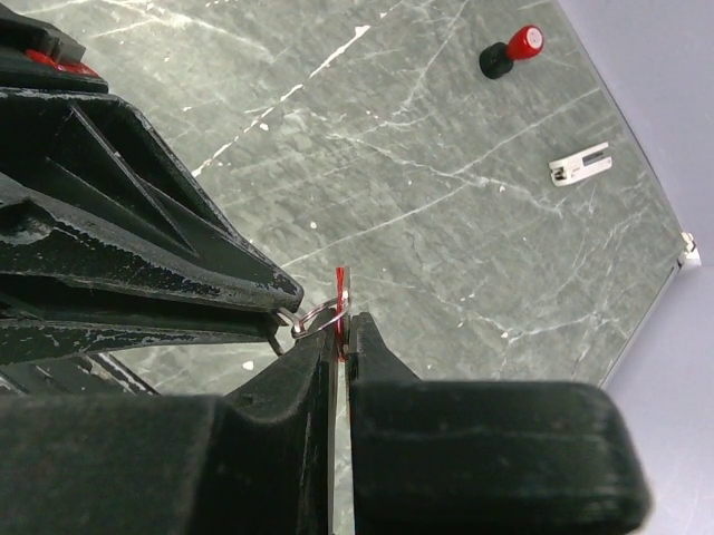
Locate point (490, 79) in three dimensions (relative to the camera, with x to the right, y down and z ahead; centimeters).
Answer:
(16.3, -24.1, 56.9)

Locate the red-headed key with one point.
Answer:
(340,288)

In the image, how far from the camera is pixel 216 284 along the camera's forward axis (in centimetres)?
11.2

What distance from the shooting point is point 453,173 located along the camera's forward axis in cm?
54.7

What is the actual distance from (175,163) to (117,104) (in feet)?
0.071

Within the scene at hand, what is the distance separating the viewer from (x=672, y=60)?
1.940 ft

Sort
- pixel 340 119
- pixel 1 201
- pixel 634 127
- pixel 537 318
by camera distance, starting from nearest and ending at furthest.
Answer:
pixel 1 201 < pixel 340 119 < pixel 537 318 < pixel 634 127

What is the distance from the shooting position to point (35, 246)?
0.262ft

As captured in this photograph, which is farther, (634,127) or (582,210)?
(634,127)

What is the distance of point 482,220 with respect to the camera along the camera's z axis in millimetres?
567

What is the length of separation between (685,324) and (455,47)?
57.9 centimetres

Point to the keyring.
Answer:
(316,317)

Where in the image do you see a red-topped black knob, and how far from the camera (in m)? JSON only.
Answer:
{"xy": [512, 51], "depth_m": 0.521}

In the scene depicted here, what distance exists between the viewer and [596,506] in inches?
1.13

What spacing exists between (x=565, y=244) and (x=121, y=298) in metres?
0.630

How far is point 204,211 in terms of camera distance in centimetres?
13.4

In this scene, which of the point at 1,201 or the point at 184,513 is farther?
the point at 1,201

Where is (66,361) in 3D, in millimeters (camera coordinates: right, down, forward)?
(-260, 85, 377)

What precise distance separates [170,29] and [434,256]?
36.6cm

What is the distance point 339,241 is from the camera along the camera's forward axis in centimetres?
48.4

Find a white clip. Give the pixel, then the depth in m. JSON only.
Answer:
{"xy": [580, 165], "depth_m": 0.603}
